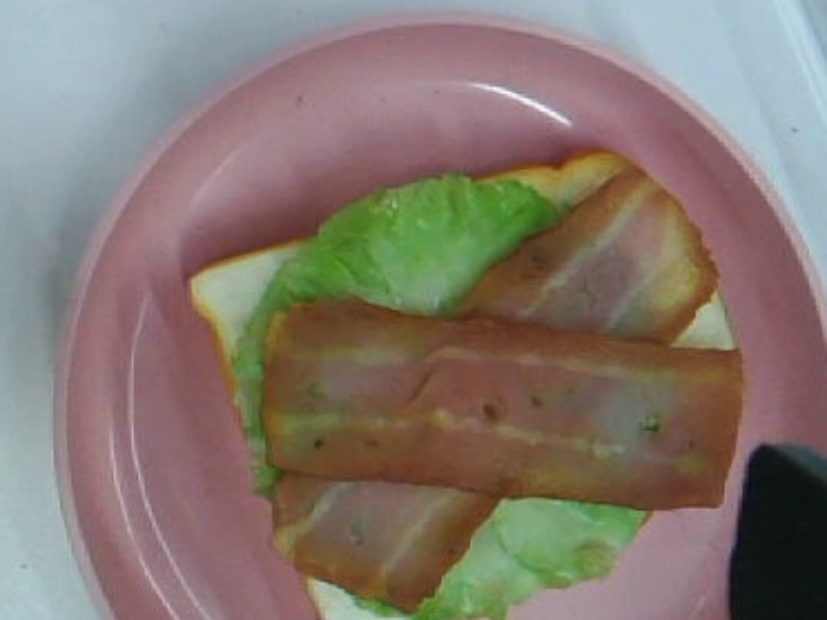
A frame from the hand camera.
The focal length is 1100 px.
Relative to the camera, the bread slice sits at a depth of 0.285m.
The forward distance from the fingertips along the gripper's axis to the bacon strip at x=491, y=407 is 0.146m.
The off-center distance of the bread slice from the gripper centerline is 0.014m to the left.
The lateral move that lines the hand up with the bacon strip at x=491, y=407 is 0.053m to the right.
